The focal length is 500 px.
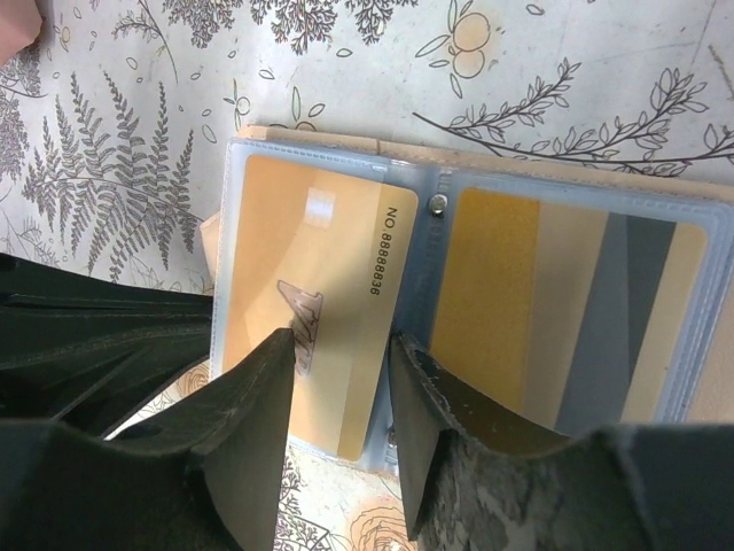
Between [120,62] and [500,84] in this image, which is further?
[120,62]

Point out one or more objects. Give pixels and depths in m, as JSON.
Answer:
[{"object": "grey-striped credit card", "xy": [563, 299], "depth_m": 0.122}, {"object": "floral-printed worktop", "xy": [541, 70], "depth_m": 0.125}, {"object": "glossy yellow credit card", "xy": [322, 254], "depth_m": 0.148}]

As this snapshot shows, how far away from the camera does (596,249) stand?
0.117 metres

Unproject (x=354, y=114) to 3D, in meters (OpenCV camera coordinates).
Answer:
(-0.004, -0.050, 0.155)

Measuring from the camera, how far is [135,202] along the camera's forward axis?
0.222 meters

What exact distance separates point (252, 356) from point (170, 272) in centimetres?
11.7

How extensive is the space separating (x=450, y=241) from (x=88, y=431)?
0.143m

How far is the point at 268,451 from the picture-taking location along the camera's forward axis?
94 mm

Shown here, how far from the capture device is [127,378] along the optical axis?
17.0 cm

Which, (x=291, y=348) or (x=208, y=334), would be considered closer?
(x=291, y=348)

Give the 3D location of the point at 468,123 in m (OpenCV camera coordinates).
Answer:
(0.027, -0.041, 0.136)

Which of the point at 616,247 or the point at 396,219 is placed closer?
the point at 616,247

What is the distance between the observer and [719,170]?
109 mm

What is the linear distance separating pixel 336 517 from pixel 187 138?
0.158 m

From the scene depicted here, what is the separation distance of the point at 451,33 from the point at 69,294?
0.445 ft

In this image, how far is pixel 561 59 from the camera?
0.401 ft

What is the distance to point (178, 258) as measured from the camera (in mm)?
210

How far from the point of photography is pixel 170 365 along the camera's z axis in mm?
176
